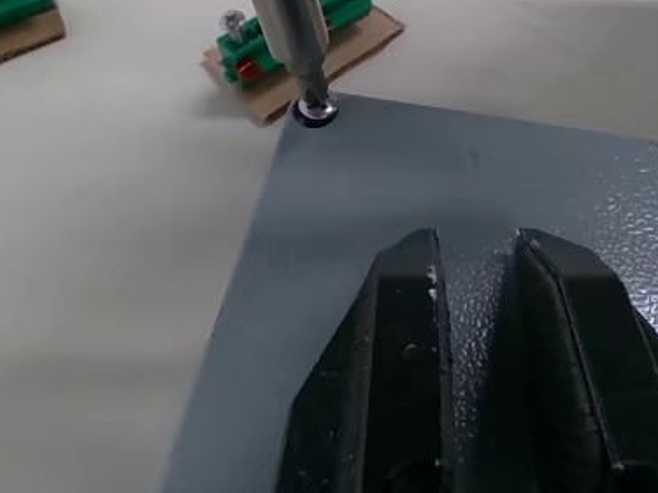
sensor-to-flat grey lid at (551, 178) distance (inches)	4.2
sensor-to-point at (507, 450) distance (inches)	3.3
sensor-to-point at (236, 53) distance (inches)	6.9
sensor-to-point at (11, 27) distance (inches)	8.0
